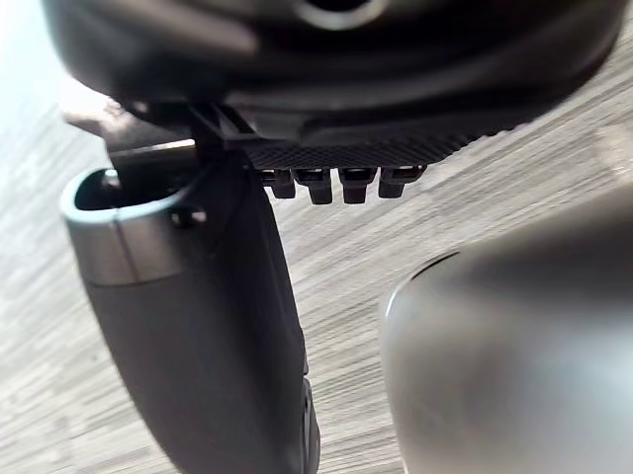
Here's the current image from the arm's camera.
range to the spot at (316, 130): 4.8 cm
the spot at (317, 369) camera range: 66.1 cm
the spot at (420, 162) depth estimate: 7.3 cm
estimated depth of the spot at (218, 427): 5.4 cm
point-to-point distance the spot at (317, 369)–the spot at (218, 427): 65.6 cm
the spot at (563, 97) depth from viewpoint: 5.6 cm
